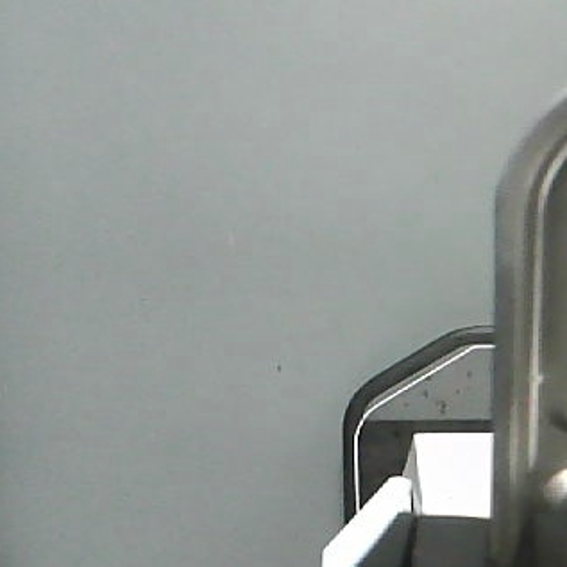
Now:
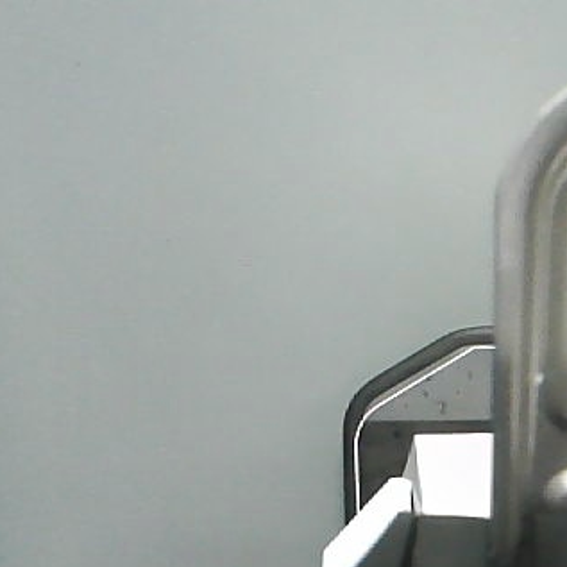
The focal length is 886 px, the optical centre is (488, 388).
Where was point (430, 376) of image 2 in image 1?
[429, 375]
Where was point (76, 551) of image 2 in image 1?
[75, 550]
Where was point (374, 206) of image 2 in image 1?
[374, 205]
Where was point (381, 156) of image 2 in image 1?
[381, 155]
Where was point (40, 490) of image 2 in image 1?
[39, 489]
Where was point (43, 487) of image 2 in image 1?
[43, 486]
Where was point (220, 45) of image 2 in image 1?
[220, 44]
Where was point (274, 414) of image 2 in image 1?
[274, 413]
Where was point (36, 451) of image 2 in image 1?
[36, 450]
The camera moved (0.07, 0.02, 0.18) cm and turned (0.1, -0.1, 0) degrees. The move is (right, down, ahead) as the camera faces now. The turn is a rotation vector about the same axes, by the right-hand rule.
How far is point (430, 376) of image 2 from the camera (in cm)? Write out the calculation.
In image 1: (429, 375)
Lens distortion: small
Without the rotation = (429, 375) rotated by (-0.1, 0.1, 0) degrees = (431, 377)
Parallax in x = 431 - 430 = 1 px, too small to triangulate
Depth by eye ~ 111.4 cm
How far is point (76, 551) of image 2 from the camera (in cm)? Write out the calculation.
In image 1: (75, 550)
Lens distortion: small
Without the rotation = (75, 550) rotated by (-0.1, 0.1, 0) degrees = (77, 551)
Parallax in x = 77 - 76 = 1 px, too small to triangulate
Depth by eye ~ 103.5 cm
